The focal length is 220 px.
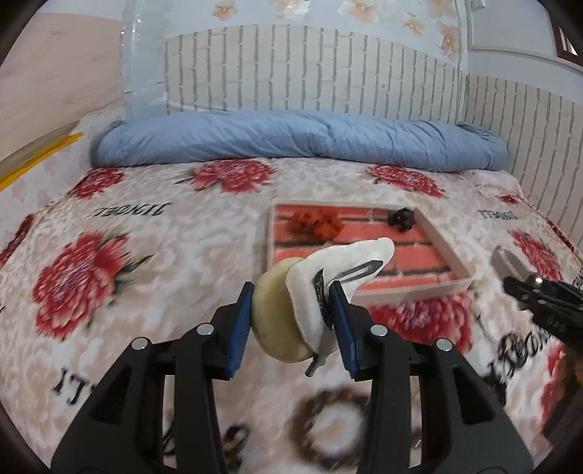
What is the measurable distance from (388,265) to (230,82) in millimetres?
1106

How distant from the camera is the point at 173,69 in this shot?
83.3 cm

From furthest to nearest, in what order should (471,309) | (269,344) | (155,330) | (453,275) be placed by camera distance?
(453,275) > (471,309) > (155,330) > (269,344)

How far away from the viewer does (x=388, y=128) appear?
804 mm

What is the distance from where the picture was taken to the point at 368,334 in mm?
73

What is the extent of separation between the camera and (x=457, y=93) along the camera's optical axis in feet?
3.136

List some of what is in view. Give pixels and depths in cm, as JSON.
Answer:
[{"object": "bed", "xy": [146, 226], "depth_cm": 40.1}, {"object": "tray", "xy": [401, 292], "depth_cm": 26.4}, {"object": "plush hair clip", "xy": [325, 283], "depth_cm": 11.5}]

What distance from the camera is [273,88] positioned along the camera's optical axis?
3.207 ft

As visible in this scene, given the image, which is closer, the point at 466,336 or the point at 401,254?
the point at 466,336

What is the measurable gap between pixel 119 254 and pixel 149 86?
1074mm

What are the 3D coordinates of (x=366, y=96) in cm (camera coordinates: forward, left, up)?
(101.7, -41.1, 73.9)

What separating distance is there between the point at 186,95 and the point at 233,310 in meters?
1.248

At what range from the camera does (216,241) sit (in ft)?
1.228

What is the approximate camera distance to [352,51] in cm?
86.3

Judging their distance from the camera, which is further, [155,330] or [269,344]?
[155,330]

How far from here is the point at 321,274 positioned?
11.3 centimetres

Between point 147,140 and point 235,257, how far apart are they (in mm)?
679

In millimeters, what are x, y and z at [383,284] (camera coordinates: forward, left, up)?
(313, -140, -79)
